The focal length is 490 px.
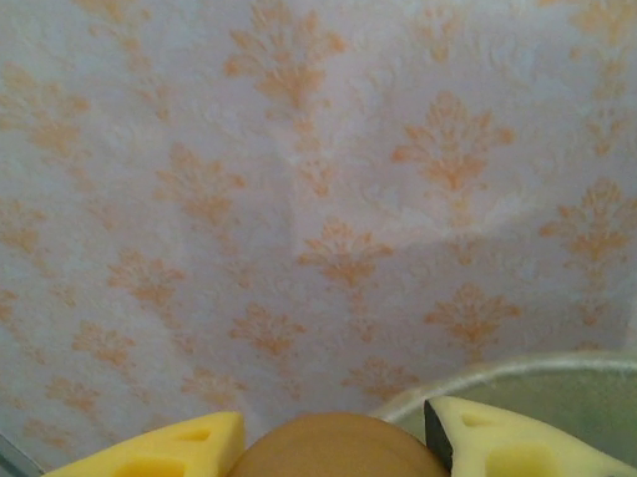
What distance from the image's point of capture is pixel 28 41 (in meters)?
0.245

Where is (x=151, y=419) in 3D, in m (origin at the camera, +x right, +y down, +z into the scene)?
(-0.155, 0.167, 0.453)

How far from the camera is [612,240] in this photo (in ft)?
0.872

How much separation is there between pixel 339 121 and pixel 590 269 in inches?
6.66

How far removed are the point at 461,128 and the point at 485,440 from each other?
0.193 m

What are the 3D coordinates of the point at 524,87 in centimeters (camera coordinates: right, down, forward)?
(9.5, -6.9, 22.3)

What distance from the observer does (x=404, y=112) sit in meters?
0.239

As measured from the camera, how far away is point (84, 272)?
0.344 meters

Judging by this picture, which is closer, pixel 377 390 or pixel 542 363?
pixel 542 363

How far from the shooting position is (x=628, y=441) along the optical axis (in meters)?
0.214

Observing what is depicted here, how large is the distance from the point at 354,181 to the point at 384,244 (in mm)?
47

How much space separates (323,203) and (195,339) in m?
0.165

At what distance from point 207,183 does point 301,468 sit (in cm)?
23.0

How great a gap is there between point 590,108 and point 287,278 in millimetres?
195

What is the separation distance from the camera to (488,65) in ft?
0.721

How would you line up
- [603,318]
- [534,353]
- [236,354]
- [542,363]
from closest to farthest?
[542,363], [603,318], [534,353], [236,354]

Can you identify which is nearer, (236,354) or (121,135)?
(121,135)

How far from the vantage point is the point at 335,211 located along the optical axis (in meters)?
0.281

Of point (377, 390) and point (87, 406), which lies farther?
point (87, 406)

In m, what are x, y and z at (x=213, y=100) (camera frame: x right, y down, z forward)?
(-0.053, -0.070, 0.250)

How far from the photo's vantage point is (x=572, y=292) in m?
0.291

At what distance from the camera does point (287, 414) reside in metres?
0.416

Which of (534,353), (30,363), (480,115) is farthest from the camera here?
(30,363)
